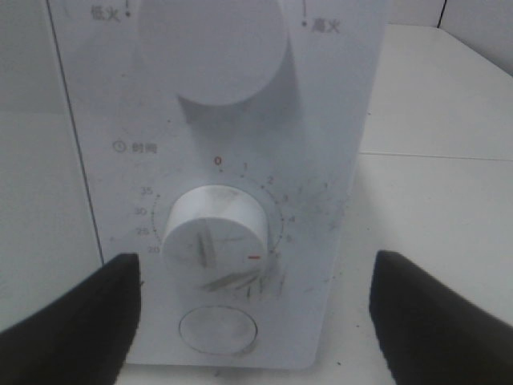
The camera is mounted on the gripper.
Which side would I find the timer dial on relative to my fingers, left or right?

In the photo, the timer dial is found to the left of the gripper.

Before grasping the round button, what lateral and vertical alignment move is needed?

Getting the TCP in line with the round button takes 1.6 cm to the left and 6.1 cm down.

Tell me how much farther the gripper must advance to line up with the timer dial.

The forward distance from the fingertips along the approach axis to the timer dial is 1.5 cm.

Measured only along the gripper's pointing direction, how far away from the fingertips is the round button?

For the fingertips to be even with the round button, the arm must advance 4.8 cm.

